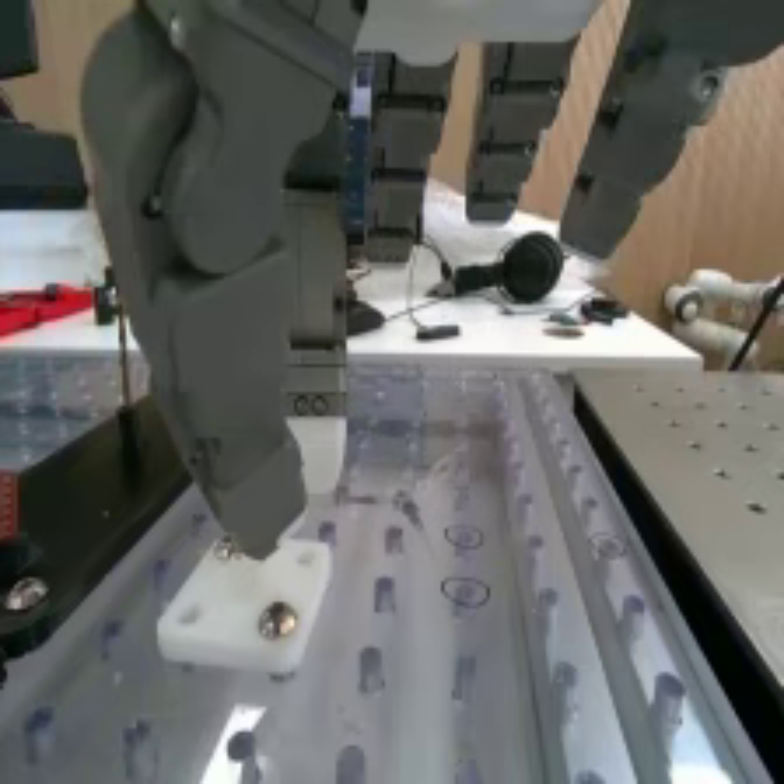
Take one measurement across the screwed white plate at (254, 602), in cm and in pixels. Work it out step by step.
Physical span: about 3.9 cm
Edge pixels: (179, 594), (315, 609)
Span in pixels = sqrt((315 - 179)^2 + (609 - 594)^2) = 137 px
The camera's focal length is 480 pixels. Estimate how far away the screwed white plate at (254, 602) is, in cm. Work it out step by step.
Distance = focal length * physical span / span in pixels = 480 * 3.9 / 137 = 13.7 cm
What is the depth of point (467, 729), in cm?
11.0
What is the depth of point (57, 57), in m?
2.370
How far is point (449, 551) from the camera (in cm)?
16.4
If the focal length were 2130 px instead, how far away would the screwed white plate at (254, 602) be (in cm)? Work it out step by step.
Distance = focal length * physical span / span in pixels = 2130 * 3.9 / 137 = 60.6 cm
